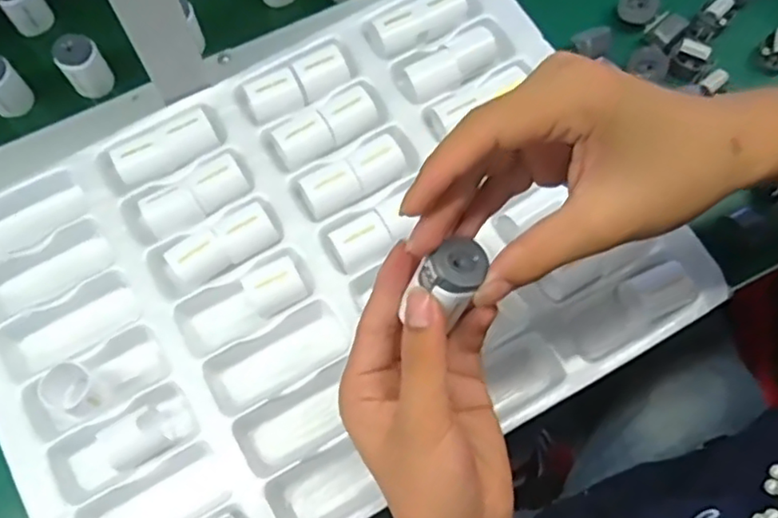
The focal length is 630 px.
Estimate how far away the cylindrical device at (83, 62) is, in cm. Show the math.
Opposite edges: (61, 36), (106, 95)
True span: about 5.6 cm
Span in pixels = sqrt((106 - 61)^2 + (95 - 36)^2) = 74 px
Distance from the camera = focal length * true span / span in pixels = 630 * 5.6 / 74 = 47.7 cm
